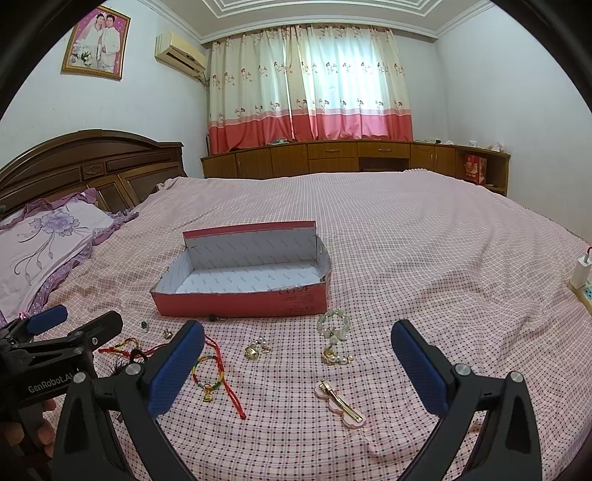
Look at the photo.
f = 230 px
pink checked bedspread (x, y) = [426, 259]
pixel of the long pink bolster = not in view
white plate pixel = no white plate in view
